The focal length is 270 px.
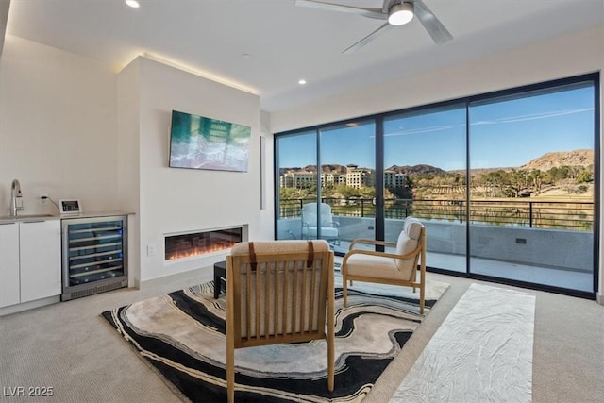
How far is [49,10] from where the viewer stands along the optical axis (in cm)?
261

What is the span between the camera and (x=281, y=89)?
15.3 ft

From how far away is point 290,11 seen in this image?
2.63m

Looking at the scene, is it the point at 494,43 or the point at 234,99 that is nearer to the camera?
the point at 494,43

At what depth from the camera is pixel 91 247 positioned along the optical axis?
10.5 ft

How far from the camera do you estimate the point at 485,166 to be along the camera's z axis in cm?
382

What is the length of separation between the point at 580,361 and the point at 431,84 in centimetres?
354

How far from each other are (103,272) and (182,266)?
3.00ft

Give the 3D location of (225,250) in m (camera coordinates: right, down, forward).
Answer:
(-1.28, 0.82, 4.54)

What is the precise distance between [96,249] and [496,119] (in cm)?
548

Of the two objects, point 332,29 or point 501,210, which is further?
point 501,210

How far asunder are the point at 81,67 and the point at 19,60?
58 cm

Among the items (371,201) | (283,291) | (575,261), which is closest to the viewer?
(283,291)

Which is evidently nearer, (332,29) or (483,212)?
(332,29)

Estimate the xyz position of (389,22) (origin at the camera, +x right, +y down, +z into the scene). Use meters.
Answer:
(0.70, -1.45, 2.20)

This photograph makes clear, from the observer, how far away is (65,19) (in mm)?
2740

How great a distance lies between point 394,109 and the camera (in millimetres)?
4387

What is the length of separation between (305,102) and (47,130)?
13.0 feet

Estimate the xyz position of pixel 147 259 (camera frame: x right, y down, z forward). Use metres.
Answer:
(-1.97, 0.74, 3.47)

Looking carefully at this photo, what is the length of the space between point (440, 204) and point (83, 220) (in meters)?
4.80

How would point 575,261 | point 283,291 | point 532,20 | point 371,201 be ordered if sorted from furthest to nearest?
point 371,201 → point 575,261 → point 532,20 → point 283,291

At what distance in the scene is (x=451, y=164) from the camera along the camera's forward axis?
13.4ft

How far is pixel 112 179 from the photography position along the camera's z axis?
3.83 meters
